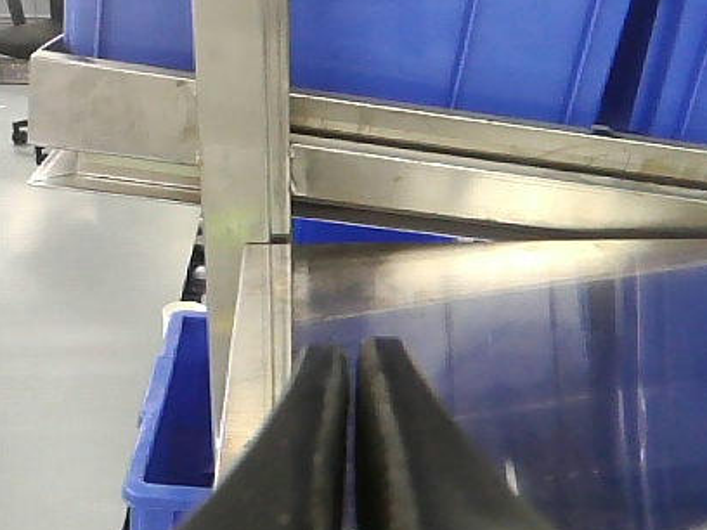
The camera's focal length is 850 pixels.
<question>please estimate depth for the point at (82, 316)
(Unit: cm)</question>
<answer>213.0 cm</answer>
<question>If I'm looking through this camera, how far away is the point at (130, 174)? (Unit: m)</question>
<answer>0.677 m</answer>
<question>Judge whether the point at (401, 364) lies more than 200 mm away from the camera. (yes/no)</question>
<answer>No</answer>
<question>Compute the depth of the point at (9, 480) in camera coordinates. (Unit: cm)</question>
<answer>158.8 cm</answer>
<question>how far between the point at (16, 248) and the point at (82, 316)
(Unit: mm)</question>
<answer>495 mm</answer>
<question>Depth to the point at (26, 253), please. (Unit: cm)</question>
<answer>244.4 cm</answer>
